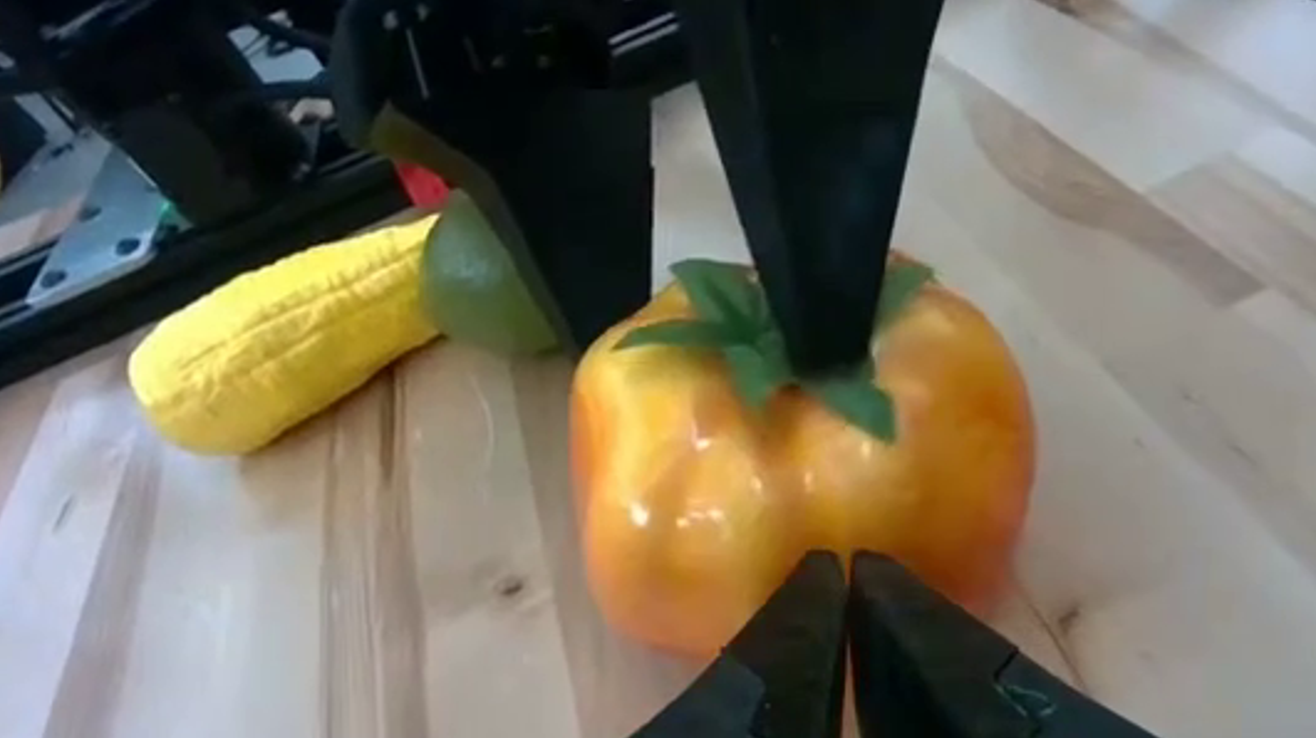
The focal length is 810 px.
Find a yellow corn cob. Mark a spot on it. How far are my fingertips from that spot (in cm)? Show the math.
Where the fingertips would meet: pixel (847, 583), depth ≈ 11.0 cm
Yellow corn cob: pixel (278, 345), depth ≈ 22.4 cm
Forward = object depth − fingertip depth = 22.4 − 11.0 = 11.4 cm
Right of the fingertips ≈ -14.9 cm
Down from the fingertips ≈ -4.7 cm
Total distance = √(forward² + right² + down²) = √(11.4² + (-14.9)² + (-4.7)²) = 19.3 cm
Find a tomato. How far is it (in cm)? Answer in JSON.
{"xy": [724, 484], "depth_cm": 11.4}
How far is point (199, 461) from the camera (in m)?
0.249
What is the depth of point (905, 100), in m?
0.109
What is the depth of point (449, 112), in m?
0.164
